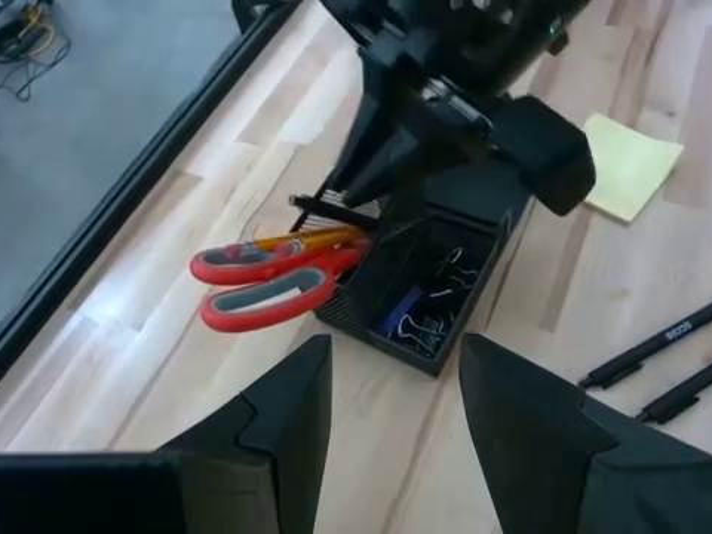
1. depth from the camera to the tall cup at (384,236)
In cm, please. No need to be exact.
approximately 32cm
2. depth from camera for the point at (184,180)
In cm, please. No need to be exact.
approximately 49cm
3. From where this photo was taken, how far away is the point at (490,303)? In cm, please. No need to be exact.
approximately 36cm
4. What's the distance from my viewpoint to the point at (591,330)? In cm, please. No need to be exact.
approximately 33cm
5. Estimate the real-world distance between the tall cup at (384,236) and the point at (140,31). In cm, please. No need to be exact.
approximately 255cm
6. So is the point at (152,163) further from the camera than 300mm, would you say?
yes
